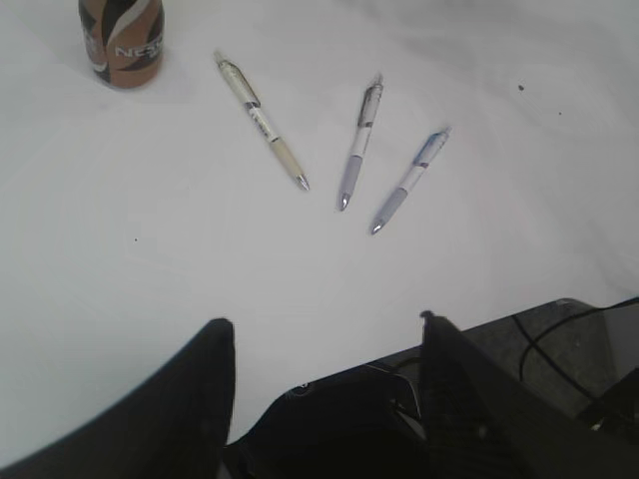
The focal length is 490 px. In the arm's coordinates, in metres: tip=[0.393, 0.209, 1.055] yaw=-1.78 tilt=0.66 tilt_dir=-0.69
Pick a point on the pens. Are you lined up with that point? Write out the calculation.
Pens: at (359, 145)
Going straight down, the gripper lands at: (198, 334)
Error right in the picture ~ 0.139 m
Error up in the picture ~ 0.178 m
Picture right, in the arm's axes = (cos(yaw), sin(yaw)) = (cos(-1.78), sin(-1.78)) = (-0.208, -0.978)
Picture up, in the arm's axes = (-sin(yaw), cos(yaw)) = (0.978, -0.208)
Move = error right * picture right + error up * picture up = 0.139 * (-0.208, -0.978) + 0.178 * (0.978, -0.208) = (0.145, -0.173) m
Goal = tip + move = (0.393, 0.209) + (0.145, -0.173) = (0.538, 0.036) m
Distance to move = sqrt(0.145**2 + (-0.173)**2) = 0.226 m
Lined up (within 0.02 m)? 0.226 >= 0.02, so no
